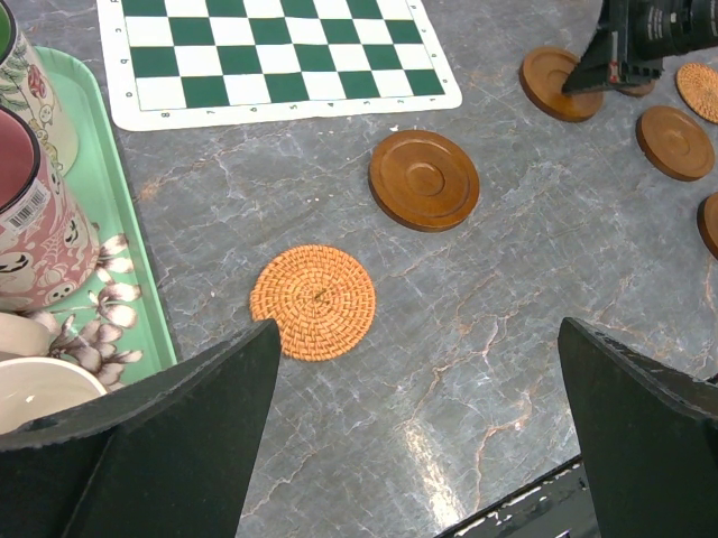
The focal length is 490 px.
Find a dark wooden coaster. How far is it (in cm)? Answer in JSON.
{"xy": [425, 182], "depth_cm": 47.0}
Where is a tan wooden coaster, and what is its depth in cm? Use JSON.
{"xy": [706, 90], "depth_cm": 67.8}
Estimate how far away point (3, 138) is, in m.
0.273
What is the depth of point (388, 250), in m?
0.435
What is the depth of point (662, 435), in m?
0.085
